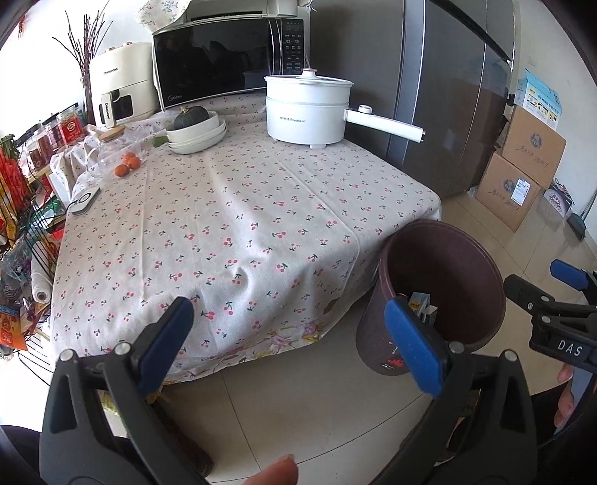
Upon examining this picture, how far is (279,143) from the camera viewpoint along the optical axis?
0.564 metres

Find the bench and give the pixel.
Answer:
(238,231)

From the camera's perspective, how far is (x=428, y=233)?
0.390 m

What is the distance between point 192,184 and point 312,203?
0.249 meters

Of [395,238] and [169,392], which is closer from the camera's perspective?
[395,238]

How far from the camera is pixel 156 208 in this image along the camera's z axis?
379 mm

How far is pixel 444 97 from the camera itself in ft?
1.544

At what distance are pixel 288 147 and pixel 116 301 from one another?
0.498 metres

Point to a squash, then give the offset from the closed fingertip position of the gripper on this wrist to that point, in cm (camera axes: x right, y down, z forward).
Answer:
[191, 116], offset (-25.1, -34.2, 37.0)

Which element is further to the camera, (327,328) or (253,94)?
(253,94)

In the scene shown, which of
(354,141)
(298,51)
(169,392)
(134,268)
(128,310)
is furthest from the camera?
(354,141)

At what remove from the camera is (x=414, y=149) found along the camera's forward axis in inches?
22.33

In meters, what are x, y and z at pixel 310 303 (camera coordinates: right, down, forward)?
(0.031, 0.099, 0.323)

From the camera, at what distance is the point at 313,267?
280 mm

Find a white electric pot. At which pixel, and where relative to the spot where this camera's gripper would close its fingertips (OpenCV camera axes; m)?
(307, 111), offset (0.043, -0.321, 0.346)

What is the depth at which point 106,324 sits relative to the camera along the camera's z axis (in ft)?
0.677

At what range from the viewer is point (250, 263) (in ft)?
0.896

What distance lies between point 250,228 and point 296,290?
0.108 metres

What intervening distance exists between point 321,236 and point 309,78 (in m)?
0.433

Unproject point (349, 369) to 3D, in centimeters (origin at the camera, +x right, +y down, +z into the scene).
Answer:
(14.1, 31.4, 45.5)
